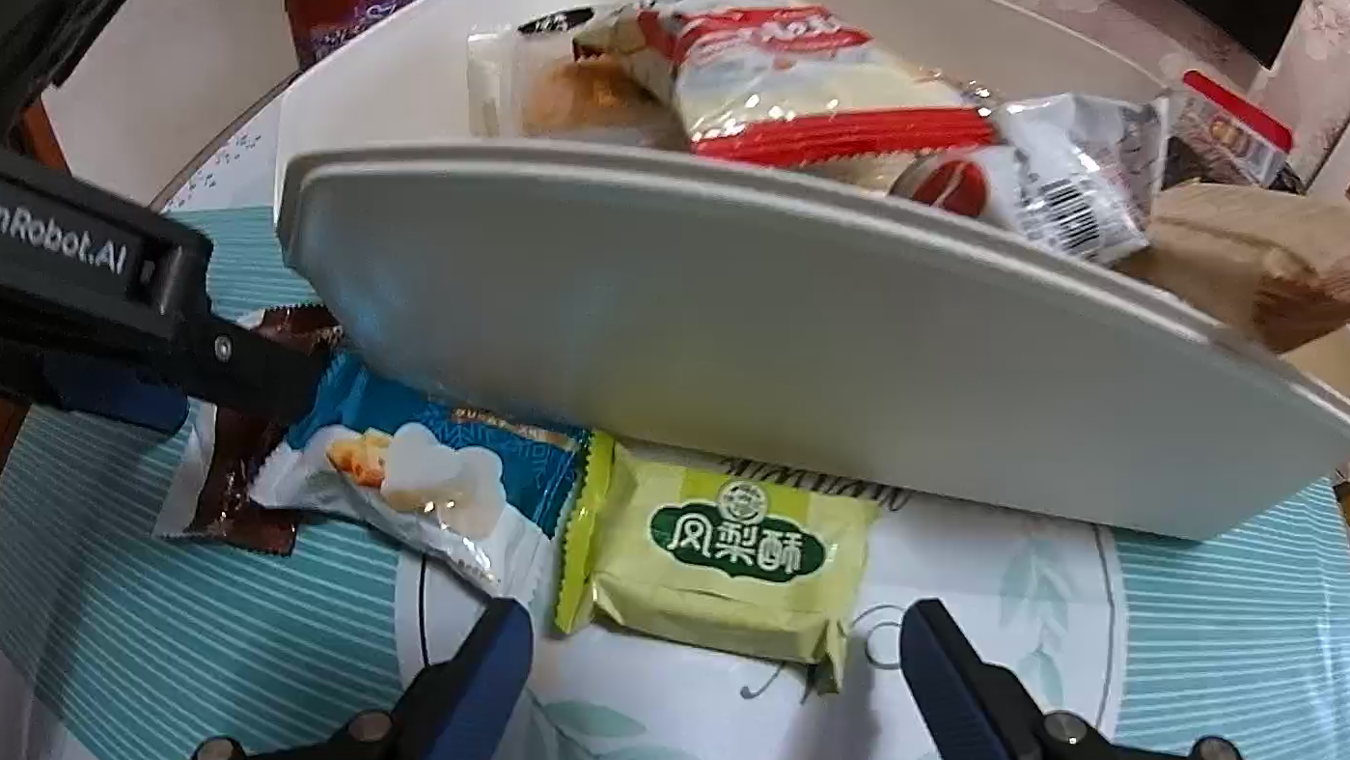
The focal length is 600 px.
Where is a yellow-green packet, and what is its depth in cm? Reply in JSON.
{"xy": [689, 556], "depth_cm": 14.3}
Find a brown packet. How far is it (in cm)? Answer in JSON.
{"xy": [228, 517], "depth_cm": 13.9}
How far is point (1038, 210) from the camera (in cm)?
10.4
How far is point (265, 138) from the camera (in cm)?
26.5
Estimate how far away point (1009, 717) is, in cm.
7.6
